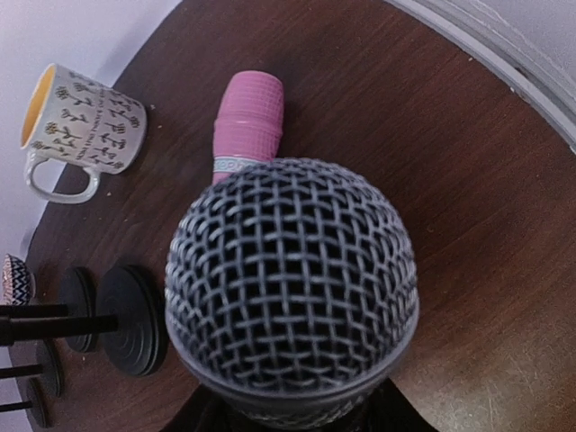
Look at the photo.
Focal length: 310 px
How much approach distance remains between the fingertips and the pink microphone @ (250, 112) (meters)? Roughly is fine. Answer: The pink microphone @ (250, 112) lies ahead of the gripper tips, along the gripper axis, by 0.13m.
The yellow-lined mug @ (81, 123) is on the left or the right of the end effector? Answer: In this image, the yellow-lined mug @ (81, 123) sits on the gripper's left.
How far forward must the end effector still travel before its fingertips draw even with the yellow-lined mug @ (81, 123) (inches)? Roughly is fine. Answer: In the gripper's forward direction, the gap from the tips to the yellow-lined mug @ (81, 123) measures 7in.
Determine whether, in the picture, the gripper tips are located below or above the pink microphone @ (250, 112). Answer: The gripper tips appear below the pink microphone @ (250, 112) in the picture.
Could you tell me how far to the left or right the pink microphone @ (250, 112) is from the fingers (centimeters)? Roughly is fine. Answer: In the left-right direction, the pink microphone @ (250, 112) is displaced from the claw by 3cm left.
